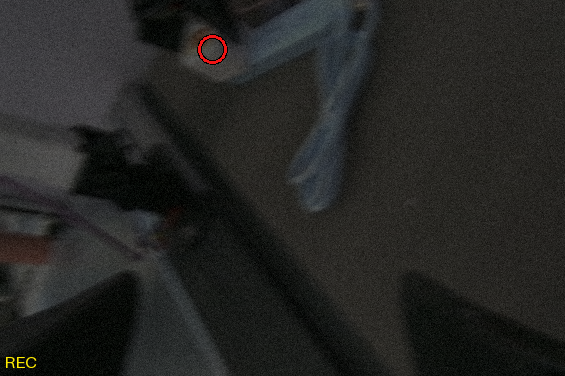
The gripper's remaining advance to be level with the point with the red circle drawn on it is 36 centimeters.
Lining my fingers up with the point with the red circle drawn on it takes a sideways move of 7 centimeters to the left.
